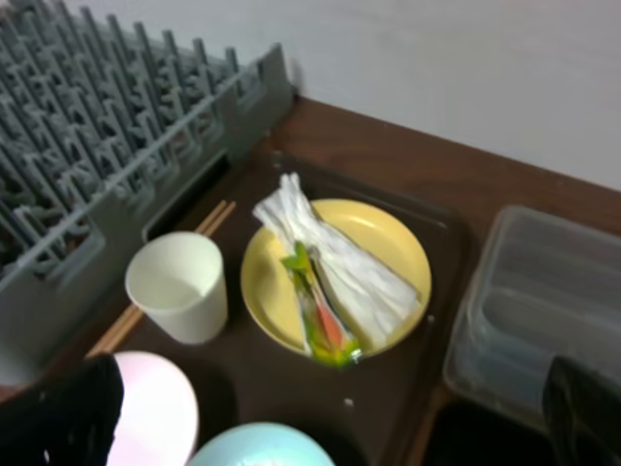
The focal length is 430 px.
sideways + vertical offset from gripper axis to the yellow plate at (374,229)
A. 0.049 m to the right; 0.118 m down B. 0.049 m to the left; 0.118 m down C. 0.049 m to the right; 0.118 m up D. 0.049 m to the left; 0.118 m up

A

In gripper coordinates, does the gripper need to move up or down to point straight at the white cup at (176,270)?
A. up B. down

B

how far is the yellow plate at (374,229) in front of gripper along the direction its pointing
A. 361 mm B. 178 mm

A

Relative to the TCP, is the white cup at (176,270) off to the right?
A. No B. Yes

A

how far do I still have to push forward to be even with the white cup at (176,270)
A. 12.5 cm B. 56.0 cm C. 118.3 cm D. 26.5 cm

D

